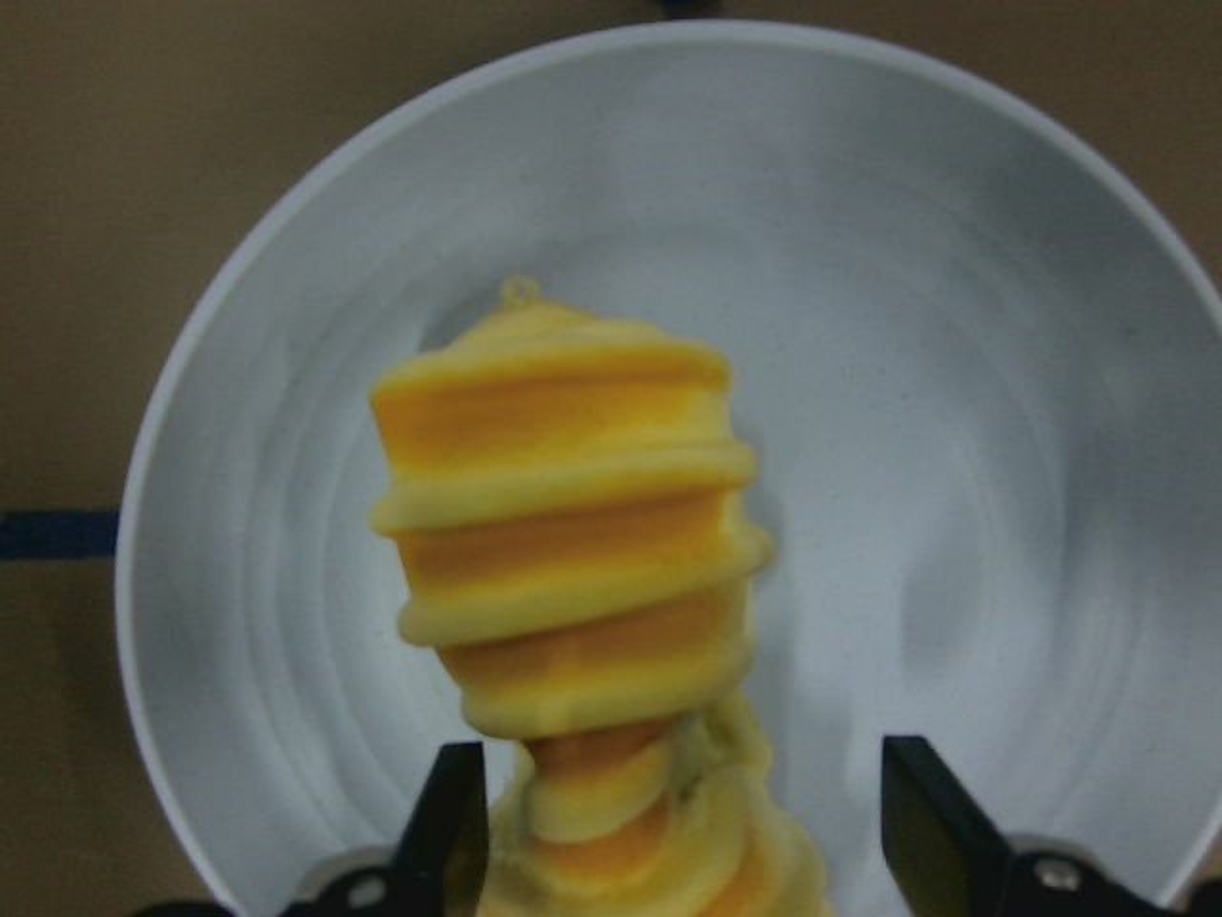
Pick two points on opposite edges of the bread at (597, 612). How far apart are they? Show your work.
True size ≈ 5.5 cm
Edges: (411, 645), (753, 586)
Size in pixels = √((753 - 411)² + (645 - 586)²) = 347 px
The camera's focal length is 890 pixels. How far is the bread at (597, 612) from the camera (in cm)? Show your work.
Depth = focal length × true size / size in pixels = 890 × 5.5 / 347 = 14.1 cm
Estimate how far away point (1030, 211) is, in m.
0.160
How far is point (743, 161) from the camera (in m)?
0.160
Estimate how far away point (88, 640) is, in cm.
18.3
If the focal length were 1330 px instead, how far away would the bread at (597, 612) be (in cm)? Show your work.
Depth = focal length × true size / size in pixels = 1330 × 5.5 / 347 = 21.1 cm
